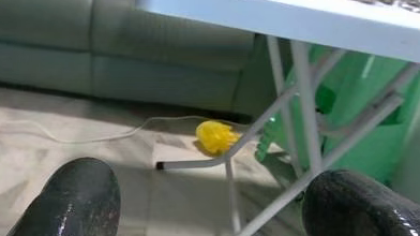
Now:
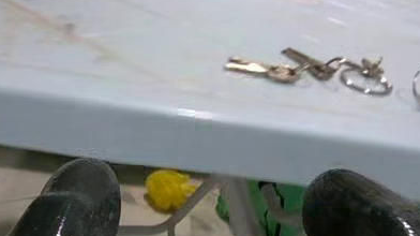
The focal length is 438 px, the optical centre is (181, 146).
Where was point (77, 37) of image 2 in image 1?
out of view
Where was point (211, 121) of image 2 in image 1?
[337, 13]
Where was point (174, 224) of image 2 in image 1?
[228, 157]
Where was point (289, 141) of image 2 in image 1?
[378, 26]
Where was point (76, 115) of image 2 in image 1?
[264, 7]
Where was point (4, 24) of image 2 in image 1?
out of view
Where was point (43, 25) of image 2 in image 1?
out of view
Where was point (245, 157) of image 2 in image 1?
[353, 35]
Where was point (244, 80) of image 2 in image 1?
out of view
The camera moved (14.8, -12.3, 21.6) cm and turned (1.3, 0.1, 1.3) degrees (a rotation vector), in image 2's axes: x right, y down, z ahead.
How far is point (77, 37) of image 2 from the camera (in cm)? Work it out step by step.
Same point in image 1: out of view, so can't triangulate
Depth ≈ 33.7 cm
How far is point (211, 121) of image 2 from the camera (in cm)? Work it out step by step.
Same point in image 1: (337, 13)
Lens distortion: small
Corrected for the turn = (337, 13) rotated by (-1.3, -0.1, -1.3) degrees = (332, 20)
Shift in x = 332 - 211 = 121 px
Pixels from centre = 332 - 181 = 151 px
Depth = (focal length * move right - pixels from centre * move ahead) / shift = (438 * 14.8 - 151 * 21.6) / 121 = (6482.4 - 3261.6) / 121 = 3220.8 / 121 = 26.6 cm
